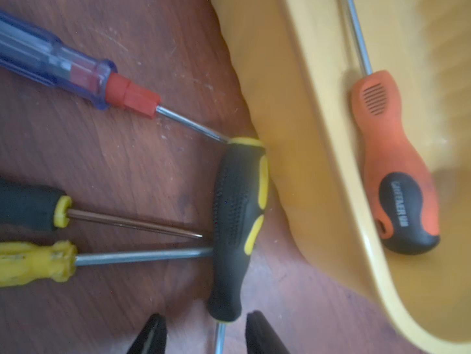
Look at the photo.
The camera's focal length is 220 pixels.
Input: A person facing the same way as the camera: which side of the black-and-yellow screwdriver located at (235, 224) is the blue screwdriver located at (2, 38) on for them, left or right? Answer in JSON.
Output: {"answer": "left"}
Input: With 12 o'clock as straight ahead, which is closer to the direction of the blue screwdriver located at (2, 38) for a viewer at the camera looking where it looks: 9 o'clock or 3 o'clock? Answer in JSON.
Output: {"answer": "9 o'clock"}
